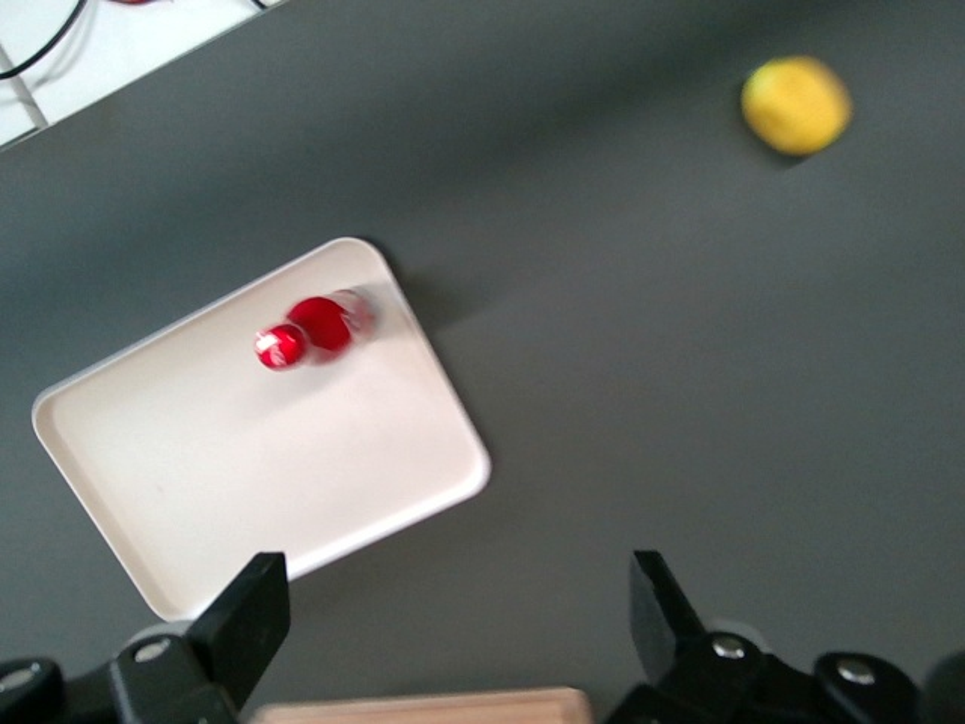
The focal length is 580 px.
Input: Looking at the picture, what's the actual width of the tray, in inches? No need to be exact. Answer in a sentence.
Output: The breadth of the tray is about 14 inches.
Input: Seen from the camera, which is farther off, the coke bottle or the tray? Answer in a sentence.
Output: Checking the coke bottle against the tray, the farther from the camera turns out to be the tray.
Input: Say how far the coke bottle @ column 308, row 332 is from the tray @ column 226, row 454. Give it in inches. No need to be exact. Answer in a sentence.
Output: In the real scene, the coke bottle and the tray are separated by 9 inches, point to point.
